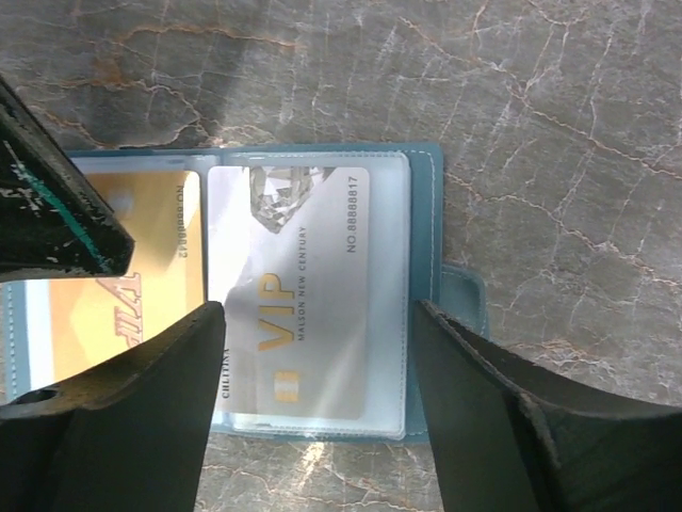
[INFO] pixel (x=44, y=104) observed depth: 16.1 cm
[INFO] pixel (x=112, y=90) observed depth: 16.0 cm
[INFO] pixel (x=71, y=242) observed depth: 12.0 cm
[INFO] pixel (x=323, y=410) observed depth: 16.7 cm
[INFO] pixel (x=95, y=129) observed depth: 16.2 cm
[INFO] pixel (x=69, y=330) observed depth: 15.5 cm
